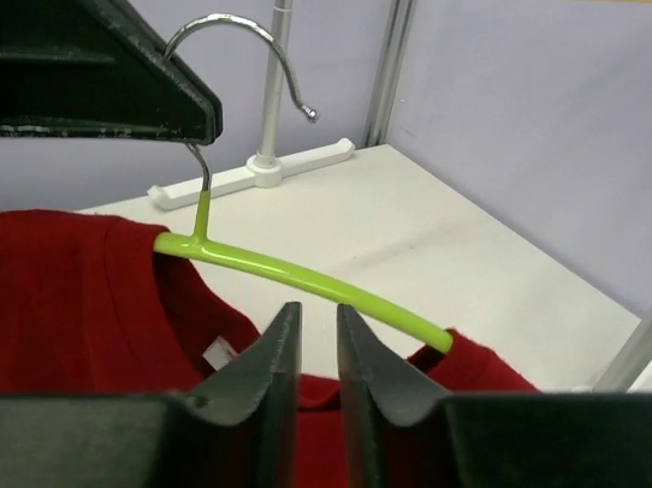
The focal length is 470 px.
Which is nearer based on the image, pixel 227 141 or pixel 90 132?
pixel 90 132

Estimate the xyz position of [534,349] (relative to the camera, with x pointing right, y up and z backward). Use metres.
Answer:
(0.245, -0.124, -0.549)

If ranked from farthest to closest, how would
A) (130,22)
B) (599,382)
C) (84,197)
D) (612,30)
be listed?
(84,197) → (612,30) → (599,382) → (130,22)

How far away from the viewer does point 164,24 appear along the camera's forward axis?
60.6 cm

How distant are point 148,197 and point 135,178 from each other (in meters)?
0.053

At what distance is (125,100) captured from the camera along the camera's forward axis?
6.03 inches

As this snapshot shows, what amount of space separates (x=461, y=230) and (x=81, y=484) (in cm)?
73.0

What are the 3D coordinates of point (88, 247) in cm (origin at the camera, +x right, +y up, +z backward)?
(-9.4, -0.1, -18.5)

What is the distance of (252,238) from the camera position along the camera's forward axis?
63.5cm

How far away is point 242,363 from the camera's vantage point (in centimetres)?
9.6

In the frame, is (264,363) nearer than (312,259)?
Yes

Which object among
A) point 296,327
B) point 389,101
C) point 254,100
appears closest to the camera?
point 296,327

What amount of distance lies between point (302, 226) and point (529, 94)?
14.73 inches

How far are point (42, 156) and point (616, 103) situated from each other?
2.416 ft

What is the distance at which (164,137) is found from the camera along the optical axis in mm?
159

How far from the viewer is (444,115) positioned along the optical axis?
804 mm

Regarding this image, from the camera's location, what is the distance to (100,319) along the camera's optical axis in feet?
0.609

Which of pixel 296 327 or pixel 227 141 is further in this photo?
pixel 227 141

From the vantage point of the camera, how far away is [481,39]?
2.321ft

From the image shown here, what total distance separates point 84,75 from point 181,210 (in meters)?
0.525

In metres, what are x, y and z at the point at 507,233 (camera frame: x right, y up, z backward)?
(0.282, 0.016, -0.736)

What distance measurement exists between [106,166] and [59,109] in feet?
1.857

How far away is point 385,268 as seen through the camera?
627 mm
